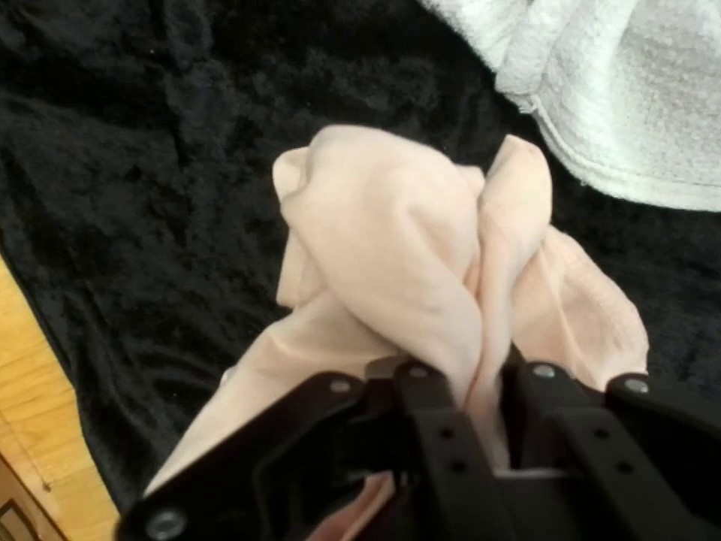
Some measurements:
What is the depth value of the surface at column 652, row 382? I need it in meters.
0.122 meters
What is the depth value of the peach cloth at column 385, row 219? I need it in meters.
0.137 meters
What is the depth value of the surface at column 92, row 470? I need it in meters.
0.265 meters
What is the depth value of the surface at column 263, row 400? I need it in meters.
0.139 meters
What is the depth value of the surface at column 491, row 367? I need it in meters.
0.137 meters
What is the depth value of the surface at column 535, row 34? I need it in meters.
0.175 meters
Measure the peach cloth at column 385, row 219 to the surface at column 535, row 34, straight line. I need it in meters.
0.088 meters
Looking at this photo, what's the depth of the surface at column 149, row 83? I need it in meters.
0.217 meters
